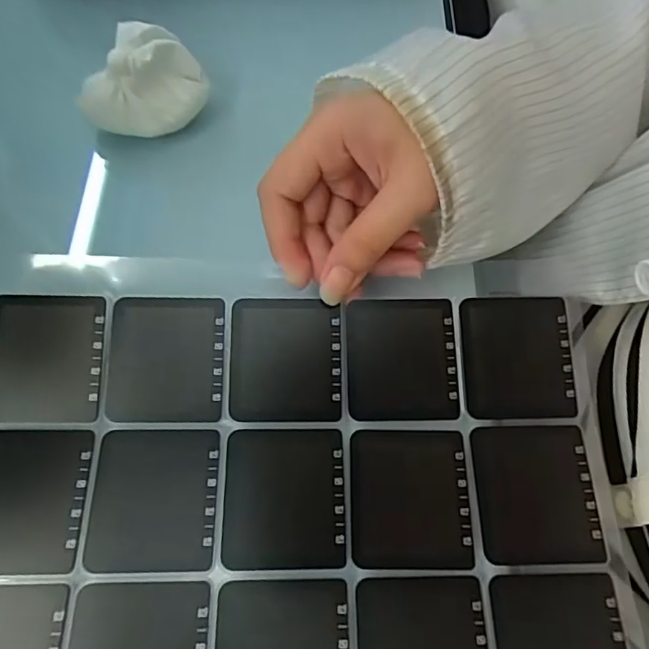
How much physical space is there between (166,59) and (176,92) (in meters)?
0.02

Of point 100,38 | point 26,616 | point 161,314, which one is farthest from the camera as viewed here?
point 100,38

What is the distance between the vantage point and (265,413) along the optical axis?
233 mm

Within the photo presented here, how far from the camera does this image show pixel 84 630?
0.641 feet

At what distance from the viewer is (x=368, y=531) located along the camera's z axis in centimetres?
21.6

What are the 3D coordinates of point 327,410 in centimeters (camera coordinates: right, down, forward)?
(0.1, 3.8, 23.4)

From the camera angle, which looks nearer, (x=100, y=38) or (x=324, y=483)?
(x=324, y=483)

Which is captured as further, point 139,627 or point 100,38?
point 100,38

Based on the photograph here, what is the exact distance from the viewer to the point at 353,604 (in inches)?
8.05

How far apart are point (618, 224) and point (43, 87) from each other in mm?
417

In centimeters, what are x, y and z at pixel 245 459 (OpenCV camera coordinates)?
(-3.4, 5.8, 22.5)

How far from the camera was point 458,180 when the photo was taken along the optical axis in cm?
22.0

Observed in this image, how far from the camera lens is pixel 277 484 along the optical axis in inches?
8.73

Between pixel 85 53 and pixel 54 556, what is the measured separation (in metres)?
0.36

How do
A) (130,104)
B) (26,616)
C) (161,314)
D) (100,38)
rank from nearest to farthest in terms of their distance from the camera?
(26,616)
(161,314)
(130,104)
(100,38)

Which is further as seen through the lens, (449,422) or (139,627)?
(449,422)

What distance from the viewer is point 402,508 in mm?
220

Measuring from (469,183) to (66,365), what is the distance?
0.19 meters

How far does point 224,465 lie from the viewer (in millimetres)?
223

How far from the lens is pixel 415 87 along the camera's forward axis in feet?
0.71

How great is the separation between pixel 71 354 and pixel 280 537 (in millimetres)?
120

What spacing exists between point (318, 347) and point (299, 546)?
0.08 meters

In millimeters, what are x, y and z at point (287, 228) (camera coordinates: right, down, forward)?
(-16, -43, 235)
